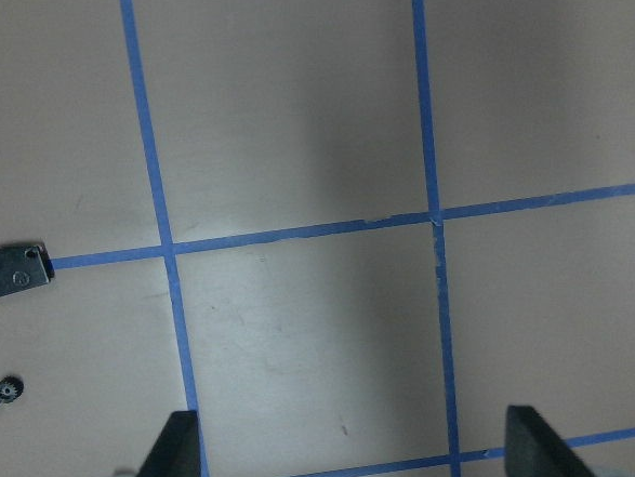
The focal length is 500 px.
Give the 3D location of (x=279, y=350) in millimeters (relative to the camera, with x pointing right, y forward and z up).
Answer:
(-35, 461, -103)

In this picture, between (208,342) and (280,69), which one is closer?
(280,69)

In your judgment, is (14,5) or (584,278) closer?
(14,5)

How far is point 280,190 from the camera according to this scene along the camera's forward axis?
0.438 meters

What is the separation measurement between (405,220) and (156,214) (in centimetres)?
21.9

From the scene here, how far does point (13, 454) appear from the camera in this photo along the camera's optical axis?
0.461 m

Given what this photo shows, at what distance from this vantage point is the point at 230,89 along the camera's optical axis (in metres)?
0.423

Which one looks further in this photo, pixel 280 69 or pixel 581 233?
pixel 581 233

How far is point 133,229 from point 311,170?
164mm

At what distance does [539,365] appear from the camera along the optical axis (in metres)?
0.477

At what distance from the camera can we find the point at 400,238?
1.478 feet

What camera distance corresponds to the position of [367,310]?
45.9 cm

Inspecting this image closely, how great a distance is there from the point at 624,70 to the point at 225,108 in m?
0.347

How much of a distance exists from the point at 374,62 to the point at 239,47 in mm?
114

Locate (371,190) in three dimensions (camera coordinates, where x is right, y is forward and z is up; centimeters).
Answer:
(4.8, 44.3, 4.2)

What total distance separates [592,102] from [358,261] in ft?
0.809

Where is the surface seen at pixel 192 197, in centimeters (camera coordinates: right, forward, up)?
(-10.9, 43.5, 3.6)

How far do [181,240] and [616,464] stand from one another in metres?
0.474

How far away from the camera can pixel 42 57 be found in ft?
1.349

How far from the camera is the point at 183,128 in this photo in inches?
16.77

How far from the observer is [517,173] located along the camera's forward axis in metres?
0.447
